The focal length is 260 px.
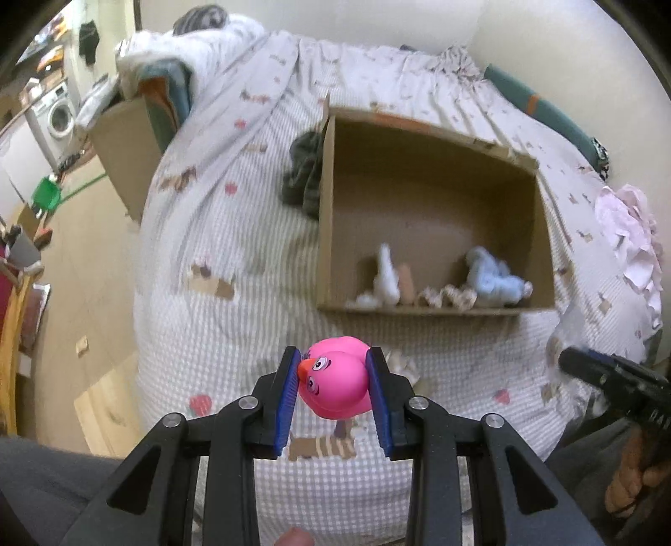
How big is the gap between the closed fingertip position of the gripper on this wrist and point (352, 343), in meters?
0.01

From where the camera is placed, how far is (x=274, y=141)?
0.43 metres

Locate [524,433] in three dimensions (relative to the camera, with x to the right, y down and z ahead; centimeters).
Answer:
(23.9, 18.4, 21.5)

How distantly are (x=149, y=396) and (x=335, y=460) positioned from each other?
0.673 feet

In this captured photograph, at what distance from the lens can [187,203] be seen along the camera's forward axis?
0.33 meters

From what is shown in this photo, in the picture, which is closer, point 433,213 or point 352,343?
point 352,343

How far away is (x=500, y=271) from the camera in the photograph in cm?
29.7

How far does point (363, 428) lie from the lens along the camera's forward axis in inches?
8.84

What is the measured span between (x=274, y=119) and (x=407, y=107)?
378 millimetres

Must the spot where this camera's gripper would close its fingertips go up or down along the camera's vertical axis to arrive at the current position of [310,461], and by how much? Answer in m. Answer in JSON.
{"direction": "down", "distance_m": 0.121}

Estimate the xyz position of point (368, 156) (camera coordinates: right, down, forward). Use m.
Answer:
(0.042, -0.153, 0.276)

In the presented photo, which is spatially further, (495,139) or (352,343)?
(495,139)

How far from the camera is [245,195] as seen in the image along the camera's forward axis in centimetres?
34.8

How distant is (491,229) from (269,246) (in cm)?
32.9

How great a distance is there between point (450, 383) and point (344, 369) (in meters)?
0.21

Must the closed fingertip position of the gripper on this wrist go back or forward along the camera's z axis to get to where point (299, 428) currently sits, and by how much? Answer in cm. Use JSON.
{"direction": "forward", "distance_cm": 8.7}

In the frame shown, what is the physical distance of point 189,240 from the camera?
11.87 inches

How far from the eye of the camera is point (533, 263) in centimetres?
26.9

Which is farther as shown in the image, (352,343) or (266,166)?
(266,166)

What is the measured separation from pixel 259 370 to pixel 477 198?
0.38m

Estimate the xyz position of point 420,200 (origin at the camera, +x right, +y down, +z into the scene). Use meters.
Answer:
(0.120, -0.116, 0.326)

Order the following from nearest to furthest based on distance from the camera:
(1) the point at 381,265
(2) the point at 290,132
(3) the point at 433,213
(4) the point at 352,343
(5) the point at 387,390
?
(5) the point at 387,390
(4) the point at 352,343
(1) the point at 381,265
(3) the point at 433,213
(2) the point at 290,132

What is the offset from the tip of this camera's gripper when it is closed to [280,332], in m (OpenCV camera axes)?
(-0.051, 0.010, 0.114)

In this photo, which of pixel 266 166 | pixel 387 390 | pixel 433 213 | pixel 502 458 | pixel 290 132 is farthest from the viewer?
pixel 290 132

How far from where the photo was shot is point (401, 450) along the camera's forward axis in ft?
0.21

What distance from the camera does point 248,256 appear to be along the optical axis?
30.3cm

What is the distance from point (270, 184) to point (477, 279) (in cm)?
32.0
